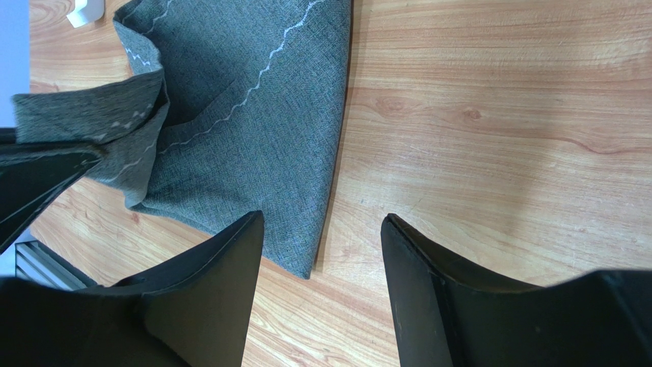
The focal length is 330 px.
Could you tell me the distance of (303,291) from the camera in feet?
0.838

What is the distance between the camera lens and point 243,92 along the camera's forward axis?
0.276 metres

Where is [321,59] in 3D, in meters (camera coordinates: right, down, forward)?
(0.000, -0.085, 0.227)

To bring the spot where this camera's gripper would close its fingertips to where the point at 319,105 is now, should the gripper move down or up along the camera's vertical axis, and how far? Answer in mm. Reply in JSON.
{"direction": "up", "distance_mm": 73}

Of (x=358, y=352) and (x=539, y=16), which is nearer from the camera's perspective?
(x=539, y=16)

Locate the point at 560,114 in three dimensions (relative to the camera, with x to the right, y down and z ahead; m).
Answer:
(0.118, -0.034, 0.162)

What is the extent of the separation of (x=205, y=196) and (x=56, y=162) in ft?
0.503

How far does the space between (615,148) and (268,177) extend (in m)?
0.215

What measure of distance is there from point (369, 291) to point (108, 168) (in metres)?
0.179

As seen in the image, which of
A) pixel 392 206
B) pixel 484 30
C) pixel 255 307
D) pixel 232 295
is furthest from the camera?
pixel 255 307

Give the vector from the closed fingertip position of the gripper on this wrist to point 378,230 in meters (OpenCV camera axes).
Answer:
(0.038, 0.015, 0.069)

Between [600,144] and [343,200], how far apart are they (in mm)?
144

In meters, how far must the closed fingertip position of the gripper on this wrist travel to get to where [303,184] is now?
0.101

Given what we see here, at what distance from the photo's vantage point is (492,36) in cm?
17.5

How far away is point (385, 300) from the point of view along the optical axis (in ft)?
0.716

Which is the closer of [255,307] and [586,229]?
[586,229]

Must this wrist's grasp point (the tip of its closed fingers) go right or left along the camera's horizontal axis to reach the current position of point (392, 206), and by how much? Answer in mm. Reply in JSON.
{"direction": "right", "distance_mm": 46}

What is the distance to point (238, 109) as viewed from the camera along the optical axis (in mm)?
281

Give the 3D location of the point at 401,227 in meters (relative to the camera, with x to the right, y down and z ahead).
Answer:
(0.029, 0.016, 0.121)

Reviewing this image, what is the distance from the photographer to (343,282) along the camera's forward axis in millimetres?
235

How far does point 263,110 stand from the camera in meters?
0.266

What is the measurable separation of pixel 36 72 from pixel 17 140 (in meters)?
0.537

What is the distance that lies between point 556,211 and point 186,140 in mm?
291

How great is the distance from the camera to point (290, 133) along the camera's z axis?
0.253 metres

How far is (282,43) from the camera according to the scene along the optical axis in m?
0.248

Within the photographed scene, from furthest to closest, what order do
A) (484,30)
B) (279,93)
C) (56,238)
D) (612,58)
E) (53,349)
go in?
(56,238)
(279,93)
(484,30)
(612,58)
(53,349)

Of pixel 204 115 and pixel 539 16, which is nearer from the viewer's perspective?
pixel 539 16
